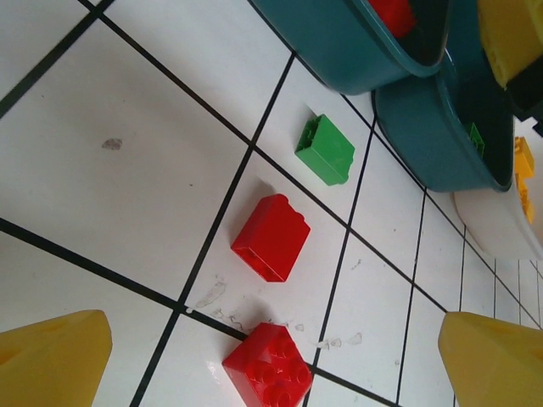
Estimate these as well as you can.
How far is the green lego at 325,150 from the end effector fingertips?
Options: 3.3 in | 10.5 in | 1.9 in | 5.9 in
5.9 in
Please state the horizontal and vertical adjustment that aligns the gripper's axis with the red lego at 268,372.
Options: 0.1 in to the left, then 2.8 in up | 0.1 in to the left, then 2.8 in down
0.1 in to the left, then 2.8 in down
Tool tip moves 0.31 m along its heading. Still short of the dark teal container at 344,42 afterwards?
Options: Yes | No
No
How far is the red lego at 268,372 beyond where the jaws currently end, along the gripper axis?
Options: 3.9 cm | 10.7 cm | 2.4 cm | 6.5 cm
3.9 cm
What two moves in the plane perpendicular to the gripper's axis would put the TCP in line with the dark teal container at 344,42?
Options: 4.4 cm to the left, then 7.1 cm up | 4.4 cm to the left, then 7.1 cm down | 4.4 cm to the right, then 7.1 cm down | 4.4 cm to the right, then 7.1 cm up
4.4 cm to the right, then 7.1 cm up
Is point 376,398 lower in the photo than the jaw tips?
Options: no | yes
yes
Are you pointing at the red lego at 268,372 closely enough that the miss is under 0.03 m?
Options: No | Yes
No
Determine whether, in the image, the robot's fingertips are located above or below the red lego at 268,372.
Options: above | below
above
